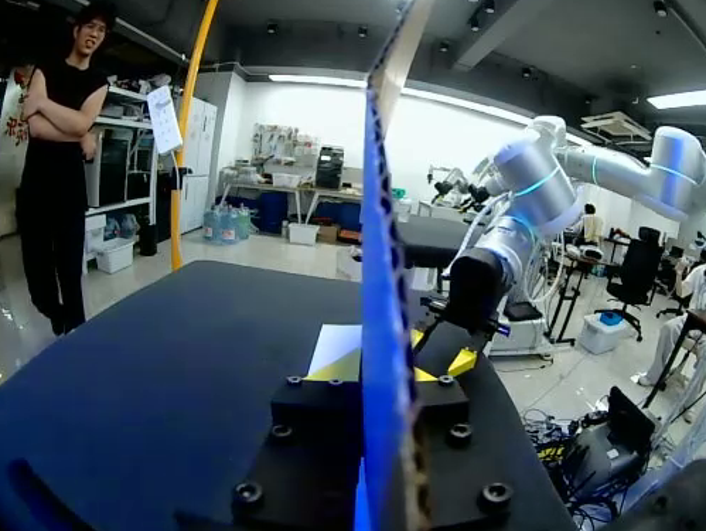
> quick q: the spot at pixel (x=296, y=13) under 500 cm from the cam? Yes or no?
yes
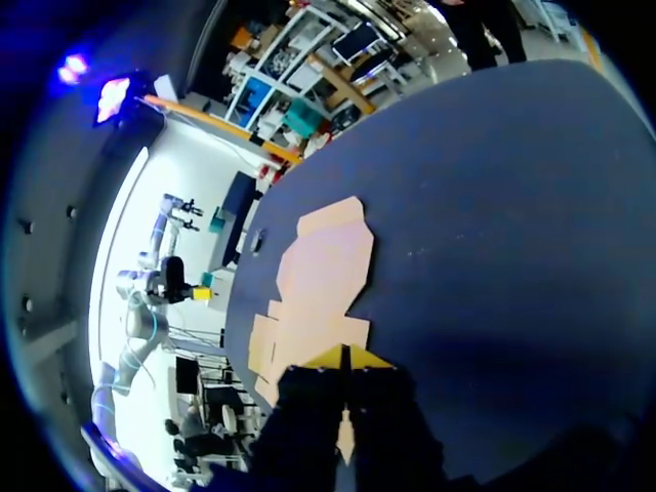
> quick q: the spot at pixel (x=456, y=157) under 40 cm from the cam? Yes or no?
yes
